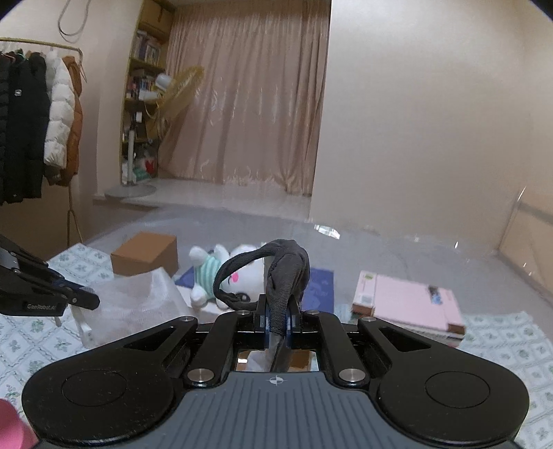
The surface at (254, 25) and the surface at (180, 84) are 3.0 ft apart.
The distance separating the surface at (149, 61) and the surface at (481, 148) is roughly 8.3 ft.
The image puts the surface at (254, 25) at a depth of 5.2 ft.
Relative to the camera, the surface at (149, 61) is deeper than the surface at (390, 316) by 4.0 ft.
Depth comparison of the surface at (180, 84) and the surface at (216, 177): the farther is the surface at (216, 177).
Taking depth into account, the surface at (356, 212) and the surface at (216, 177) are 4.2 ft apart.
